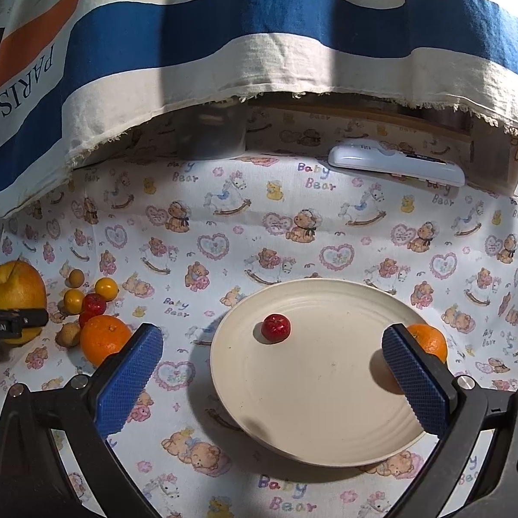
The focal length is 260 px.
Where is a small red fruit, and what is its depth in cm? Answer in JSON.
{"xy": [275, 327], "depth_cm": 22.3}
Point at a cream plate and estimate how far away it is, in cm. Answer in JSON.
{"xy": [316, 389], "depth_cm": 18.2}
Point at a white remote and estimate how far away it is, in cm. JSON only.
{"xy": [396, 165], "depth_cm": 21.6}
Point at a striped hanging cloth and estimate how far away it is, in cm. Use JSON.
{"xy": [230, 44], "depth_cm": 15.1}
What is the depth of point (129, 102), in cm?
15.4
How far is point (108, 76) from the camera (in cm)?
12.9
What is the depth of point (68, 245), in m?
0.301
